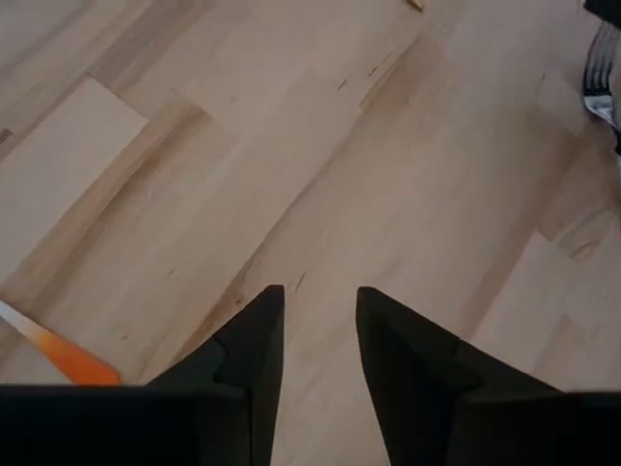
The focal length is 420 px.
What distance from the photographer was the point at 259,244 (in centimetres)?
24.4

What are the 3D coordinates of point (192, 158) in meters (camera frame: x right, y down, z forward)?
(-0.069, -0.043, 0.241)

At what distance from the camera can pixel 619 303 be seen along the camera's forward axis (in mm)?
307

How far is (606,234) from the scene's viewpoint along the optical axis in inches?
12.33

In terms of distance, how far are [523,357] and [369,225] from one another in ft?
0.44

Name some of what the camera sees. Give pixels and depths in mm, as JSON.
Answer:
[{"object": "loose orange-handled fork", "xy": [69, 359], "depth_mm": 208}]

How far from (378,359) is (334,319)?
16.3 cm

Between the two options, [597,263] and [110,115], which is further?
[597,263]

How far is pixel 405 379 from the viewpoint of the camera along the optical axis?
0.247ft

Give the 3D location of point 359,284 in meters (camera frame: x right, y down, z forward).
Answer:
(0.029, 0.031, 0.257)

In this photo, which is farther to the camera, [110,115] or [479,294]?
[479,294]

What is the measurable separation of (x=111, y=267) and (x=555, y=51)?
1.150 feet

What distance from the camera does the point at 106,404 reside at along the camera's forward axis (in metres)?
0.03

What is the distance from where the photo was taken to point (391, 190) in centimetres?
27.2

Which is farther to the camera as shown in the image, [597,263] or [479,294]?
[597,263]

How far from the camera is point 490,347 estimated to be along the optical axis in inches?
10.80

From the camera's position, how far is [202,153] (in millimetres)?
243
